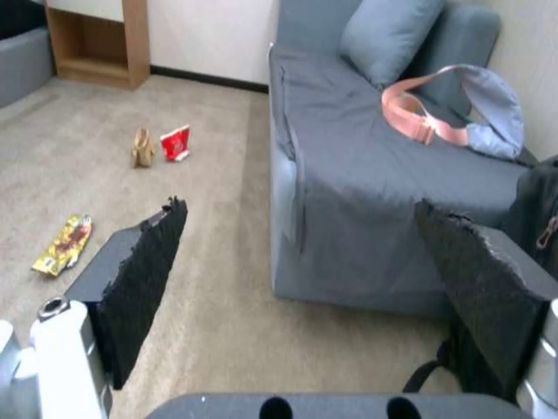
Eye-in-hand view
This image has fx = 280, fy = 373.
Q: please estimate depth for the spot at [67, 247]
[inches] Digits only.
A: 29.5
Q: Tell me the distance between the camera and the spot at [479, 389]. [inches] Digits only.
A: 23.7
Q: How far back from the lens is the spot at [255, 35] (inches)? Digits only.
A: 74.0
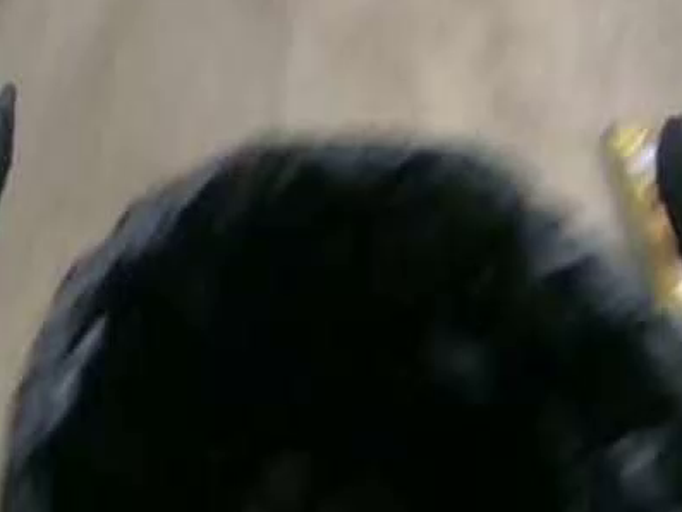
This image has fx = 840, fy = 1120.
Q: please estimate depth for the spot at [66, 504]
[inches] Digits only.
A: 12.6
Q: Tell me the distance between the camera and the spot at [462, 210]. [inches] Digits only.
A: 15.5
Q: How far back from the lens is the spot at [481, 239] (inches)? Digits only.
A: 15.5
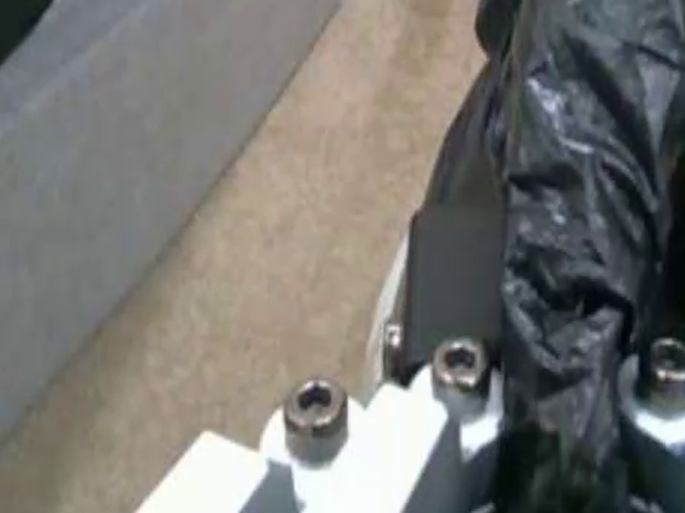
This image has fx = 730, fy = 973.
Q: please estimate depth for the spot at [470, 258]
[inches] Digits only.
A: 4.1
Q: Tell me the distance between the camera and the spot at [308, 94]. [inches] Digits only.
A: 29.1
Q: How far back from the lens is the spot at [260, 197] (inches)? Digits only.
A: 26.0
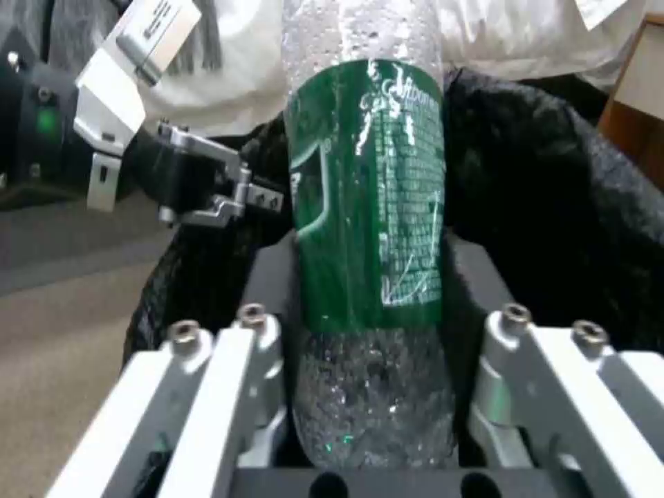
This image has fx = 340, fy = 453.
Q: please estimate depth for the spot at [224, 86]
[inches] Digits only.
A: 21.3
Q: Tell me the distance between the camera and the spot at [137, 109]. [inches] Digits only.
A: 7.5
Q: How far back from the lens is the spot at [27, 350] (inches)? Digits only.
A: 23.4
